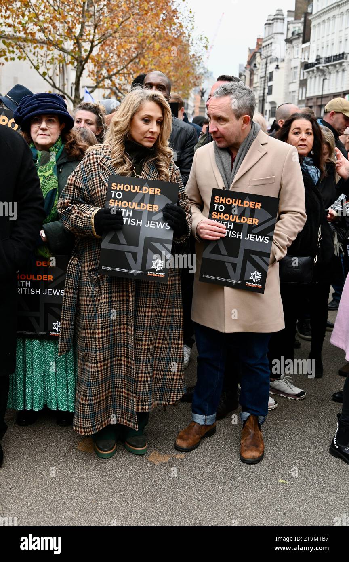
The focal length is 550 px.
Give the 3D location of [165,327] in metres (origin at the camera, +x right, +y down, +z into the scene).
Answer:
(-0.06, 0.30, 3.58)

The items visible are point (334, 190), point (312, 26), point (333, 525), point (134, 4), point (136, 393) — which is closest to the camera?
point (333, 525)

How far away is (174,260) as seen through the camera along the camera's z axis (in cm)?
352

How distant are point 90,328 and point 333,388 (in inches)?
97.9

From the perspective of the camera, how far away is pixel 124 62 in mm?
20500

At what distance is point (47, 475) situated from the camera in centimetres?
335

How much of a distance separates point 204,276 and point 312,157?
1608 mm

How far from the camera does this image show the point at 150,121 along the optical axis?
3.26 metres

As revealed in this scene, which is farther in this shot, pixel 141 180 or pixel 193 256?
pixel 193 256

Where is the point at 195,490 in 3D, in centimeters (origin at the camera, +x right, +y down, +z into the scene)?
(12, 123, 323)

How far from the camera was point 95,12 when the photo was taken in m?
16.8

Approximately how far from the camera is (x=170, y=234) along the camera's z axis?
326 cm

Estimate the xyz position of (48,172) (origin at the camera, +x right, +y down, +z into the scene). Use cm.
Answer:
(-83, -71, 361)

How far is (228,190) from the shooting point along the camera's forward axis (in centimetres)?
338

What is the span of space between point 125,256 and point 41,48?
14556 mm

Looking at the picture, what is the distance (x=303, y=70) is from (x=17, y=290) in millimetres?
72643

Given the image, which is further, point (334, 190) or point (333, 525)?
point (334, 190)

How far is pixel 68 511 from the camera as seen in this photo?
3.00 m

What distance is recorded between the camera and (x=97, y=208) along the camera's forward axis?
10.8 feet

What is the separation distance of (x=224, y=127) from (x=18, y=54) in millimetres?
22397

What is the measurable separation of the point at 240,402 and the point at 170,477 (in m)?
0.72

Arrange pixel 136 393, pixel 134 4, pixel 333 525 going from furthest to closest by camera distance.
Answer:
pixel 134 4, pixel 136 393, pixel 333 525

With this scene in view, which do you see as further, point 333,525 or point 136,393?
point 136,393
